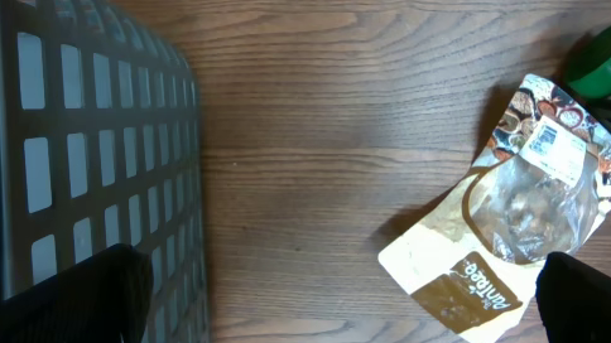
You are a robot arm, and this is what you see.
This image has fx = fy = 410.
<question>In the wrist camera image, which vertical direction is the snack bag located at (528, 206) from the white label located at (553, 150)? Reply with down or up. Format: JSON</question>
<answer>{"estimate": "down"}</answer>
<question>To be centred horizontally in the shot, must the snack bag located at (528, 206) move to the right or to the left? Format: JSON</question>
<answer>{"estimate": "left"}</answer>
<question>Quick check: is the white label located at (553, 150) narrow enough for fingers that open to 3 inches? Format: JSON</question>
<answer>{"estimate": true}</answer>
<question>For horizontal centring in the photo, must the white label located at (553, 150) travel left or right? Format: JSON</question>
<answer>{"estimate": "left"}</answer>
